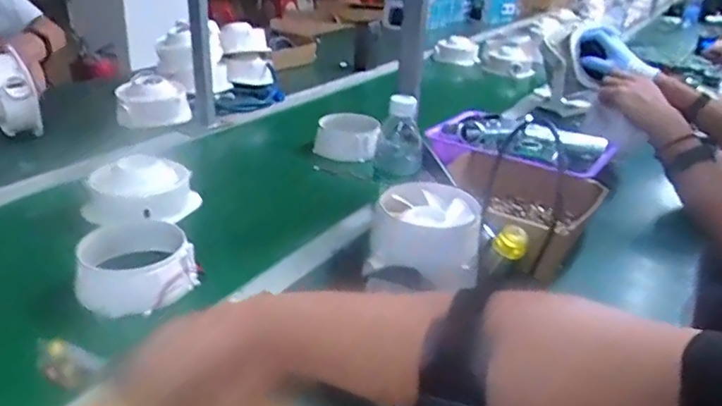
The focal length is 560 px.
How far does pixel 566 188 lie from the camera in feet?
2.537

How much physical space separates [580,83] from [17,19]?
1.235 meters

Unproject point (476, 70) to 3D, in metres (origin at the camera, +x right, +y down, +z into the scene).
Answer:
(0.348, -0.398, 1.679)

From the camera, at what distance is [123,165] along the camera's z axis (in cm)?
77.4

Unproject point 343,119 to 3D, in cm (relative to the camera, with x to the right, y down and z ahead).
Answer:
(-3.1, -14.9, 100.0)

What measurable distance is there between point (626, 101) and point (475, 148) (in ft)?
0.864

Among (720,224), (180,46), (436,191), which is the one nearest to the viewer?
(436,191)

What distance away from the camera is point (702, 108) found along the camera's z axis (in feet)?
3.442

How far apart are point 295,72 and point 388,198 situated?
105.1 centimetres

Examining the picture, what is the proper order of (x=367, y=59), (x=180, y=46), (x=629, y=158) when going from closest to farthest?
(x=629, y=158)
(x=180, y=46)
(x=367, y=59)

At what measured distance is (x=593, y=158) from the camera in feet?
2.961

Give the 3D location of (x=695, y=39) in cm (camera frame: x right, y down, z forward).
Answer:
(102.0, -50.0, 170.8)

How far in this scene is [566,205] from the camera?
795 mm

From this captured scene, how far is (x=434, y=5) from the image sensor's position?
90.00 inches

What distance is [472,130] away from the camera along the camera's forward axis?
36.52 inches

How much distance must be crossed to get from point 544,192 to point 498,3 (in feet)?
5.963

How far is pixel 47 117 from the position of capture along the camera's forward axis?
99.7cm

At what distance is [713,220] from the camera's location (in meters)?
0.781

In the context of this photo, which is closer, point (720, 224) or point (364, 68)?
point (720, 224)

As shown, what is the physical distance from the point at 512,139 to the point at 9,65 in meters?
0.819

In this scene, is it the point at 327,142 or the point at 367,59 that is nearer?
the point at 327,142

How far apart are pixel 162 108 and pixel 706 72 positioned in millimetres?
1357

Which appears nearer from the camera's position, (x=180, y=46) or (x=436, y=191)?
(x=436, y=191)
